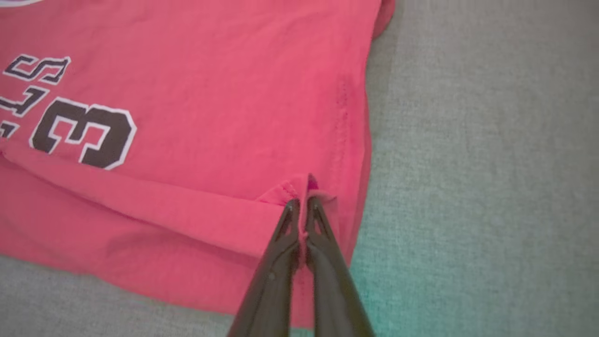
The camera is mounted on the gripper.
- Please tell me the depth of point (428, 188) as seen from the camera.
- 12.5 cm.
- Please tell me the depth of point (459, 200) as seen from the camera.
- 12.3 cm.
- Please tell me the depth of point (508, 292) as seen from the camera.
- 11.2 cm.
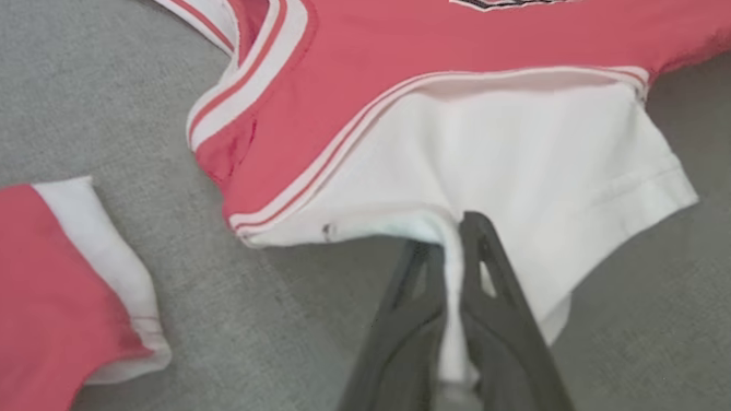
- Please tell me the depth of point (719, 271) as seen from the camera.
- 22.0 cm.
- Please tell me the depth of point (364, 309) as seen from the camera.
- 20.6 cm.
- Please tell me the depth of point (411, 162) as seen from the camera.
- 14.7 cm.
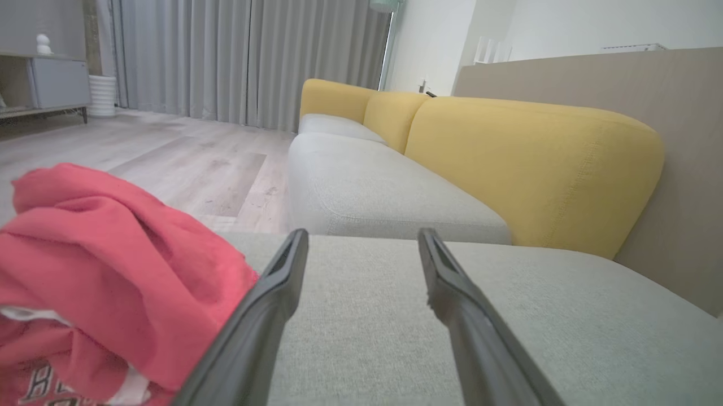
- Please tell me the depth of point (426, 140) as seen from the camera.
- 143.5 cm.
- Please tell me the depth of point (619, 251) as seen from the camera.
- 80.3 cm.
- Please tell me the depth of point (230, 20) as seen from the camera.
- 294.0 cm.
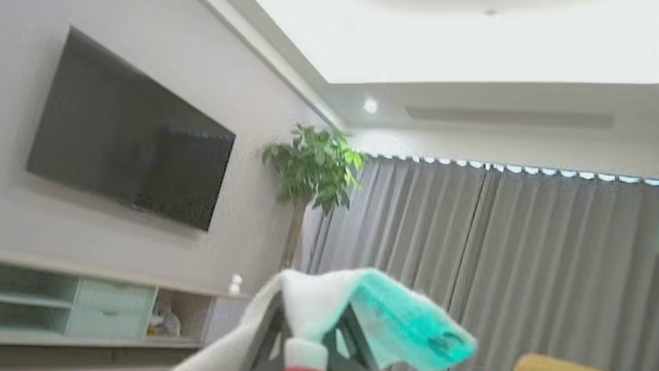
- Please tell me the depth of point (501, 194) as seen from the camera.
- 378.0 cm.
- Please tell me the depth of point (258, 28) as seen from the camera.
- 336.9 cm.
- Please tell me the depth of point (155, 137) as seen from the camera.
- 263.1 cm.
